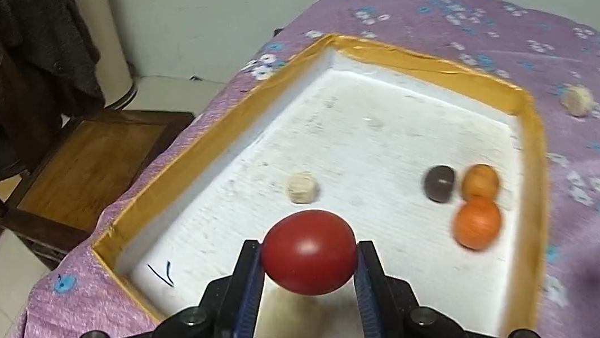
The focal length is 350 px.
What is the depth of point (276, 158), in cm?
26.7
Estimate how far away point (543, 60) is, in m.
0.416
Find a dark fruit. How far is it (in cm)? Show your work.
Pixel: (439, 183)
Endpoints: (439, 165), (439, 203)
Span in pixels = 203 - 165 = 38 px
Real span ≈ 2.7 cm
Distance from the camera = focal length × real span / span in pixels = 350 × 2.7 / 38 = 24.9 cm
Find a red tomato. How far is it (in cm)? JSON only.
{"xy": [310, 251], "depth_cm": 10.1}
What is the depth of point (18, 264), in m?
0.957
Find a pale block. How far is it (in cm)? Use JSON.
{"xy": [293, 329], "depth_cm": 16.2}
